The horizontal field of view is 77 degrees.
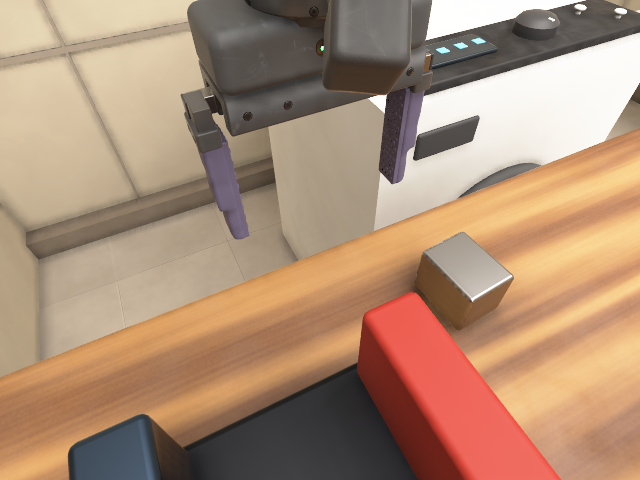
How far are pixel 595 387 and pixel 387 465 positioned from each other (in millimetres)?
154

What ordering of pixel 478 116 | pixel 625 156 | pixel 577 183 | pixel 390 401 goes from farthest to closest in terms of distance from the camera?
pixel 478 116 > pixel 625 156 > pixel 577 183 > pixel 390 401

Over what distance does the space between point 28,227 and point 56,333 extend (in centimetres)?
43.9

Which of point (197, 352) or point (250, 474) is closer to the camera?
point (250, 474)

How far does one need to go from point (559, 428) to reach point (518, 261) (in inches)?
5.01

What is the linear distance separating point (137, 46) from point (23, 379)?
120.4 cm

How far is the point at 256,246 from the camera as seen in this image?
4.864 ft

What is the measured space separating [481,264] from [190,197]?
145.6 centimetres

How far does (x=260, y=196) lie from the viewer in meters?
1.661

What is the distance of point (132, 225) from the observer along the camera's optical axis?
1.545 meters

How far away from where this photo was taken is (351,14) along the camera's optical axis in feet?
0.372

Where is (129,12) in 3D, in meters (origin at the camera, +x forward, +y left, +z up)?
(1.134, 0.541, 0.646)

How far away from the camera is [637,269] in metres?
0.314

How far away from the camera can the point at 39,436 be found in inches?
9.56

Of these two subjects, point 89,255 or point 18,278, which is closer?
point 18,278

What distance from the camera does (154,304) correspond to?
1.326 metres

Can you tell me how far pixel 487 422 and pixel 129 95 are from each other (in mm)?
1425

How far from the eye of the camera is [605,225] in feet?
1.132

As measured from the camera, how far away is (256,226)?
154.9 cm

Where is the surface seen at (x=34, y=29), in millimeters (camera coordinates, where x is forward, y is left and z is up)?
(1067, 762, 562)

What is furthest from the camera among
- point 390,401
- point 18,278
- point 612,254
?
point 18,278

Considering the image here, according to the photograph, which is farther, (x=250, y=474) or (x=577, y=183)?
(x=577, y=183)

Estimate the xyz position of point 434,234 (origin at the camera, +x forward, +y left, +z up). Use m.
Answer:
(0.343, -0.098, 0.005)
